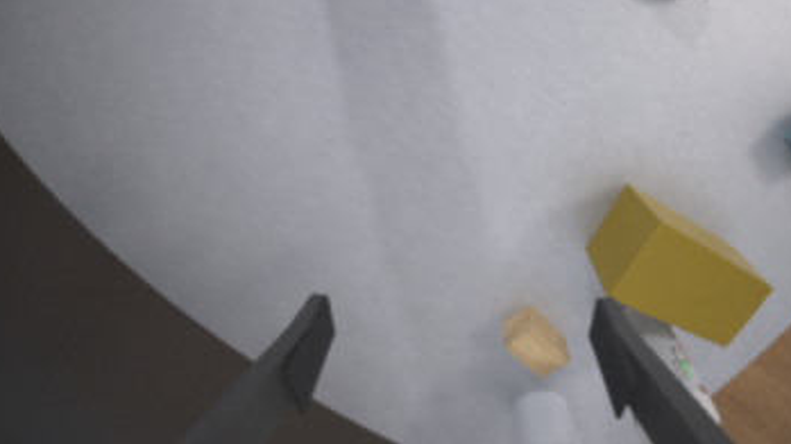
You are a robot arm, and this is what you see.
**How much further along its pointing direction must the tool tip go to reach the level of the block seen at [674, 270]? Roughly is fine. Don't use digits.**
eighty-seven millimetres

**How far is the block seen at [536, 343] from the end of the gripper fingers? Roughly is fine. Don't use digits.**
one hundred seventy-eight millimetres

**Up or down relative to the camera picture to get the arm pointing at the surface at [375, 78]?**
up

